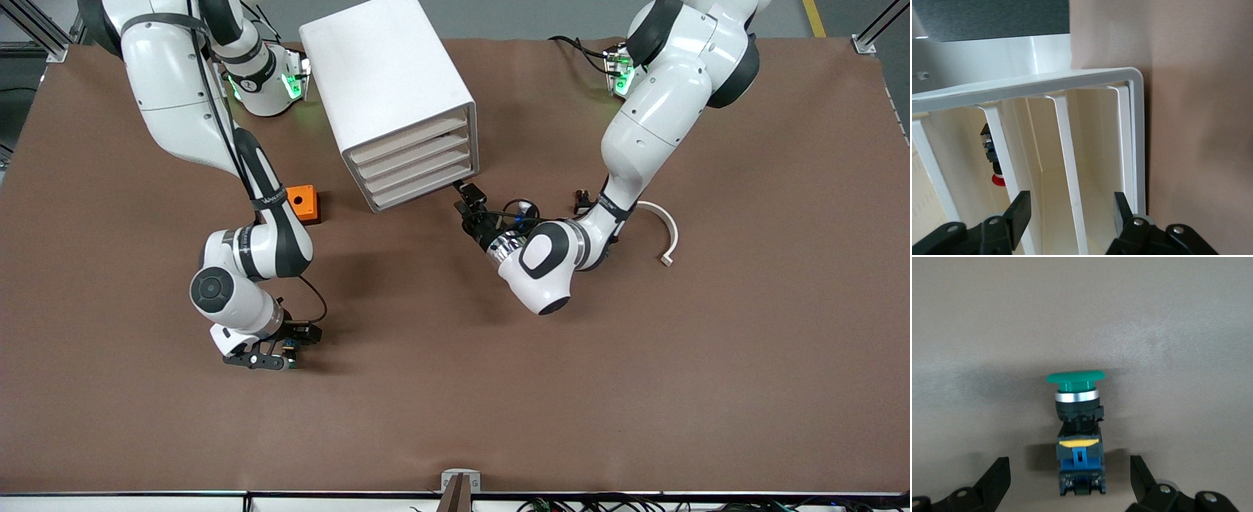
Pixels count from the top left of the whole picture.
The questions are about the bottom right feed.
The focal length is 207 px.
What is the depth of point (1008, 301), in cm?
15.2
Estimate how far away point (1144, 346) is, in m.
0.15
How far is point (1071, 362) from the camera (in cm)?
15.6
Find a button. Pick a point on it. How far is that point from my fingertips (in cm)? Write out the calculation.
Where the fingertips would meet: pixel (1070, 460), depth ≈ 16.4 cm
Button: pixel (1079, 435), depth ≈ 12.7 cm
Forward = object depth - fingertip depth = 12.7 - 16.4 = -3.7 cm
Right of the fingertips ≈ 0.8 cm
Down from the fingertips ≈ -2.9 cm
Straight-line distance = √(forward² + right² + down²) = √((-3.7)² + 0.8² + (-2.9)²) = 4.8 cm
